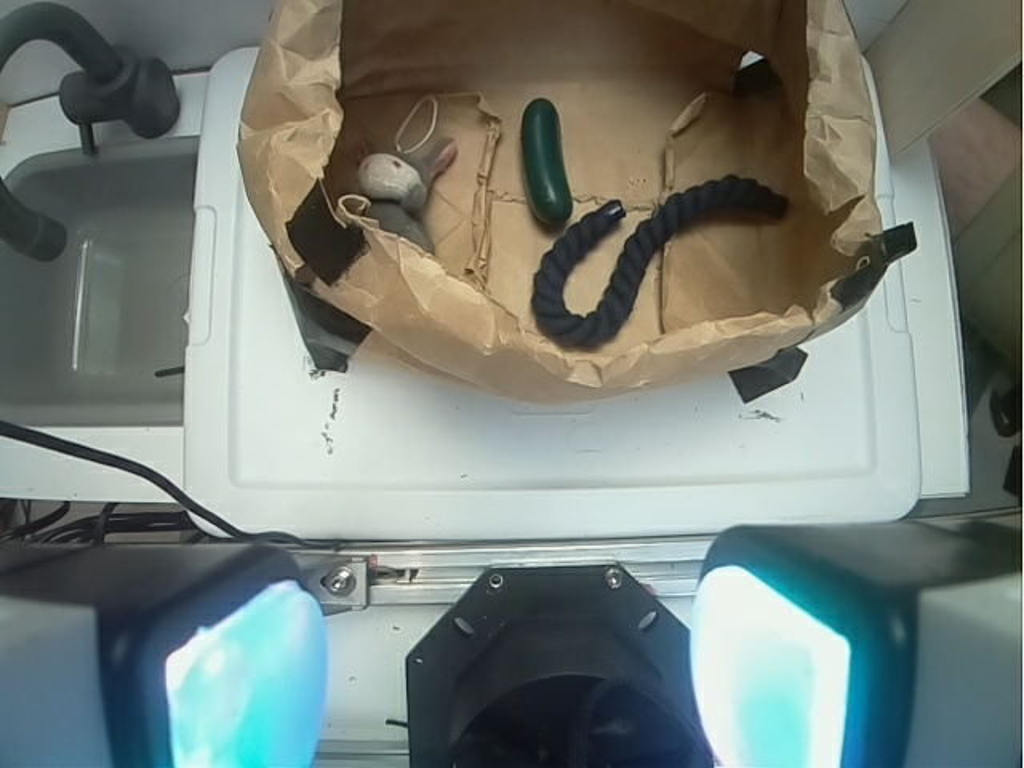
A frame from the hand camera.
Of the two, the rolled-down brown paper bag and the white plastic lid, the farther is the white plastic lid.
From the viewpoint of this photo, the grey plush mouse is twenty-six centimetres away.
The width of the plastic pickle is two centimetres.
